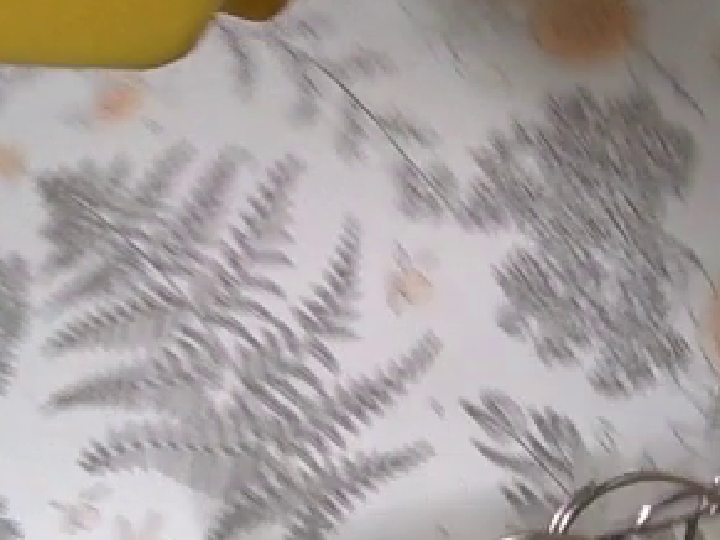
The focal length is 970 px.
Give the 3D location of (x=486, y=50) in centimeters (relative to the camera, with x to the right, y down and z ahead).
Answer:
(3.5, -6.2, 28.2)

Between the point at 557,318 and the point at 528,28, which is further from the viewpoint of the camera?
the point at 528,28

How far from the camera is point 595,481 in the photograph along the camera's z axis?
0.713 feet

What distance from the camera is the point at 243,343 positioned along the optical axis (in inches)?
10.16

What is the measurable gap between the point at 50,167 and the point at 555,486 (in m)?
0.188

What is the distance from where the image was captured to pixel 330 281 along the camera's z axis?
0.260 meters

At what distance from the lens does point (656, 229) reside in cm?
24.2

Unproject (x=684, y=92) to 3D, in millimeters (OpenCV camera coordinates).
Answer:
(83, -45, 258)

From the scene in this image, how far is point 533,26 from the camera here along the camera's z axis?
0.282 meters

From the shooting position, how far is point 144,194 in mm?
292

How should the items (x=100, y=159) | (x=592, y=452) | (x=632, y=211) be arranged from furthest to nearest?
1. (x=100, y=159)
2. (x=632, y=211)
3. (x=592, y=452)

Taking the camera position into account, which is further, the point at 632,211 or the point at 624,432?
the point at 632,211

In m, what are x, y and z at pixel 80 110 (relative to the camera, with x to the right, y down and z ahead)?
(-0.093, -0.053, 0.317)

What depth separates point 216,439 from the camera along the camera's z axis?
0.247 metres

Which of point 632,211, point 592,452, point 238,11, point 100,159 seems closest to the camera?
point 238,11

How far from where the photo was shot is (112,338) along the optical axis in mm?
270

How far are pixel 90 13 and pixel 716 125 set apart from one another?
20.6cm

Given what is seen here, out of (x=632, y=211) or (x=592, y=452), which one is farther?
(x=632, y=211)

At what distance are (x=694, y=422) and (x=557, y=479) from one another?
32 millimetres

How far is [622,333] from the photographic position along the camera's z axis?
0.762ft

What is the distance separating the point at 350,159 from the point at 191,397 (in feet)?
0.264

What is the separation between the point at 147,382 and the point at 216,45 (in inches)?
4.58

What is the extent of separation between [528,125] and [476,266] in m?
0.044
